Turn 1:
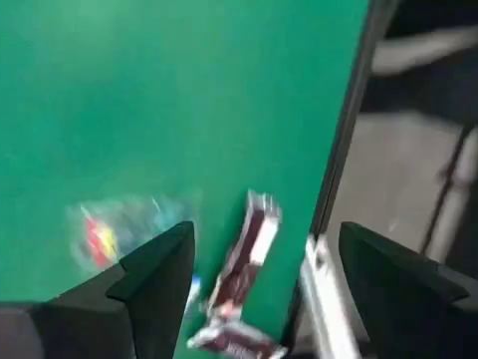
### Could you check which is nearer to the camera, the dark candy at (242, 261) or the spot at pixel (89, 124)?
the spot at pixel (89, 124)

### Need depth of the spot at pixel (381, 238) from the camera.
9.1 centimeters

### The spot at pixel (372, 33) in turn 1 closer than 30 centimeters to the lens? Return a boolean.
true

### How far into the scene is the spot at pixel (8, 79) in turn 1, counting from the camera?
15.3 centimeters

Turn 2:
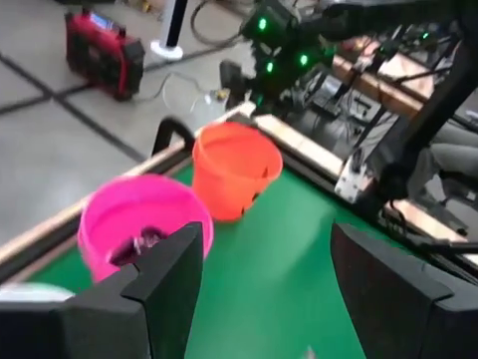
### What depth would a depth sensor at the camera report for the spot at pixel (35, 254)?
40.0 centimeters

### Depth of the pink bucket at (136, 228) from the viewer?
45.2 centimeters

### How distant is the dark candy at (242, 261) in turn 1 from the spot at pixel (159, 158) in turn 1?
9.4 centimeters

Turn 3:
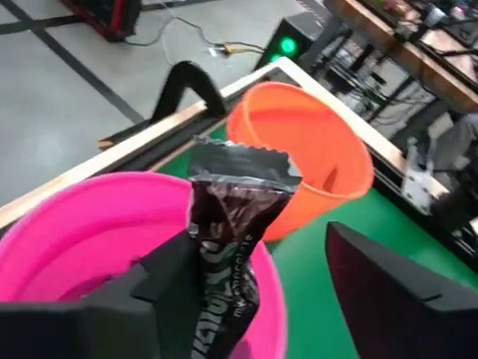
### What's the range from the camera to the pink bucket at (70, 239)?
19.6 centimeters

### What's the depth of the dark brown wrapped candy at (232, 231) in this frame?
8.2 centimeters

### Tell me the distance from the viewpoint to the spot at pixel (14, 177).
113.8 centimeters

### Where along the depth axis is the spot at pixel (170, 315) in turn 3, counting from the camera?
6.6 centimeters

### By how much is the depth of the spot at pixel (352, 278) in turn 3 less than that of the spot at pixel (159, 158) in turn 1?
10.8 centimeters

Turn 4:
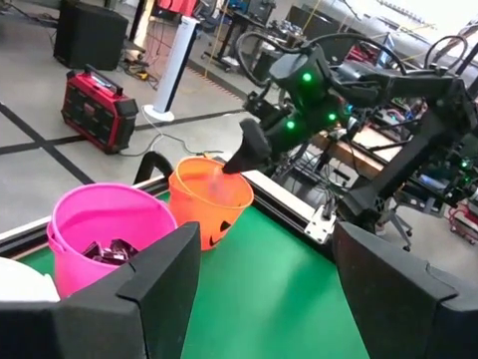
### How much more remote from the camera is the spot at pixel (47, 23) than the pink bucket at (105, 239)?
268.3 centimeters

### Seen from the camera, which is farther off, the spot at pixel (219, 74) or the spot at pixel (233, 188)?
the spot at pixel (219, 74)

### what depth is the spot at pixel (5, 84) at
240.5 centimeters

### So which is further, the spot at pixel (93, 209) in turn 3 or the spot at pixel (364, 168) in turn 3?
the spot at pixel (364, 168) in turn 3

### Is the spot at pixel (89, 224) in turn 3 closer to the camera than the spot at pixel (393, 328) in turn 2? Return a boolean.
false

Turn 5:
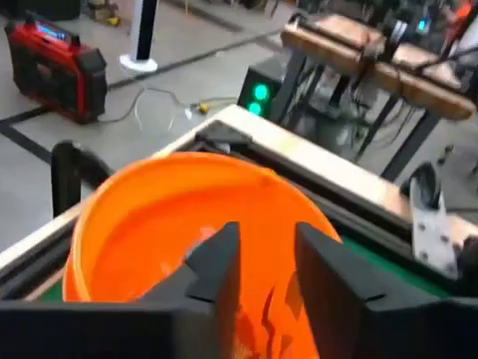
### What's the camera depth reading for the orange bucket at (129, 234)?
20.5 centimeters

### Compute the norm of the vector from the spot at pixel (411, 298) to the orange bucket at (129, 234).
17.9 centimeters

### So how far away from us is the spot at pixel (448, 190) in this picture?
242.0 centimeters

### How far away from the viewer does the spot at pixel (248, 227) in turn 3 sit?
8.2 centimeters

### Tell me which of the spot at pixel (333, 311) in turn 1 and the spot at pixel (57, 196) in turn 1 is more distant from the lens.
the spot at pixel (333, 311) in turn 1

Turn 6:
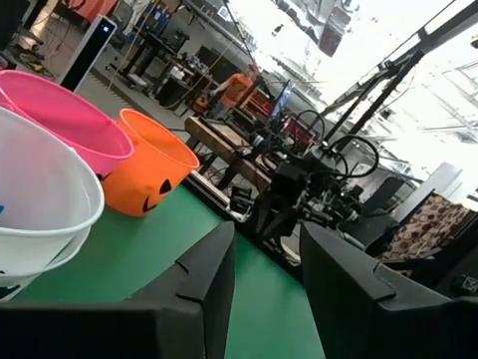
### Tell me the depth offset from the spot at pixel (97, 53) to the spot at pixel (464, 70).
108.1 centimeters

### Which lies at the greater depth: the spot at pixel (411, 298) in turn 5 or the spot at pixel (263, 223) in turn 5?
the spot at pixel (263, 223) in turn 5

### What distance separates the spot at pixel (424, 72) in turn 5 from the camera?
125.1 centimeters

